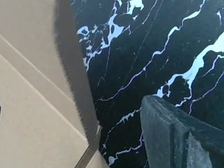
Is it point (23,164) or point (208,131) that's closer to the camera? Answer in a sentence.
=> In this photo, of point (23,164) and point (208,131), the one closer to the camera is point (208,131).
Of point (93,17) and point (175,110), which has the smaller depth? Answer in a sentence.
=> Between point (175,110) and point (93,17), the nearer to the camera turns out to be point (175,110).
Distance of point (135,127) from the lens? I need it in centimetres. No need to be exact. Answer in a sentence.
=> The estimated depth of point (135,127) from the camera is 24 cm.
